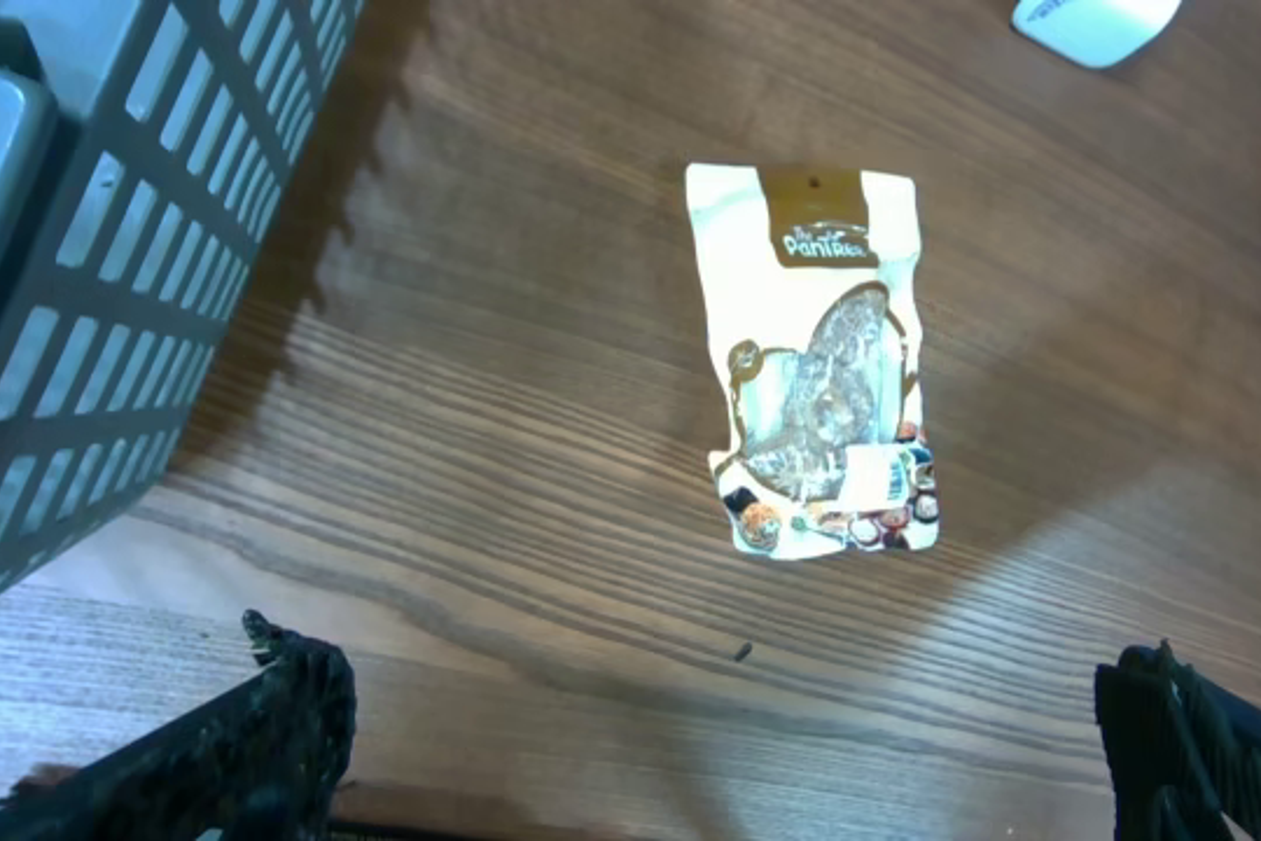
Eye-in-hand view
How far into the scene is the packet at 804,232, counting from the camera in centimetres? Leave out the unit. 42.8
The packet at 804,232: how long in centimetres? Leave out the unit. 22.2
